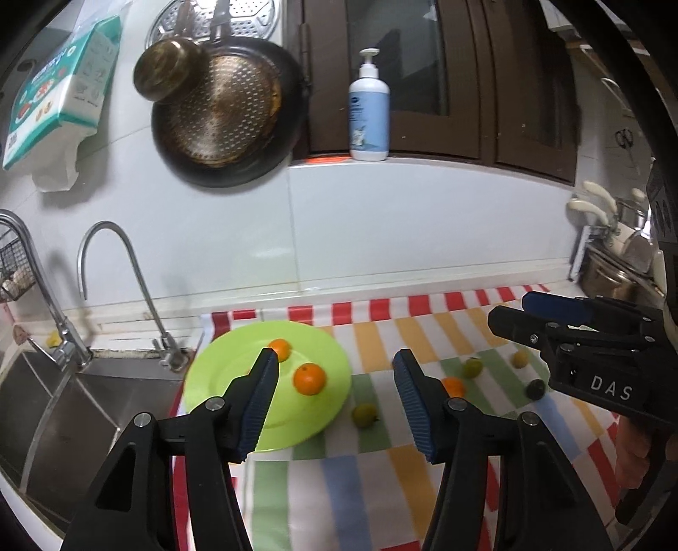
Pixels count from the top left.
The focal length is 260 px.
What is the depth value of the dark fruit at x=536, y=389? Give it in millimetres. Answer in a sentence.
The camera depth at the dark fruit at x=536, y=389 is 247 millimetres.

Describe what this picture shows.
A black gripper reaches over a kitchen counter with a striped cloth, a green plate and several small fruits, beside a sink and below hanging pans and a dark cabinet.

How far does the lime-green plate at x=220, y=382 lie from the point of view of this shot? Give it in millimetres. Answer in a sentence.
Along the camera's viewing axis, the lime-green plate at x=220, y=382 is 314 millimetres out.

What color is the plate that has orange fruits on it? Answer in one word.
Green

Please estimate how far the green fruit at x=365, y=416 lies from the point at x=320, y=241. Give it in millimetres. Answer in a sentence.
The point at x=320, y=241 lies at a distance from the green fruit at x=365, y=416 of about 261 millimetres.

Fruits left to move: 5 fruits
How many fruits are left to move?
5 fruits

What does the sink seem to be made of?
Stainless steel

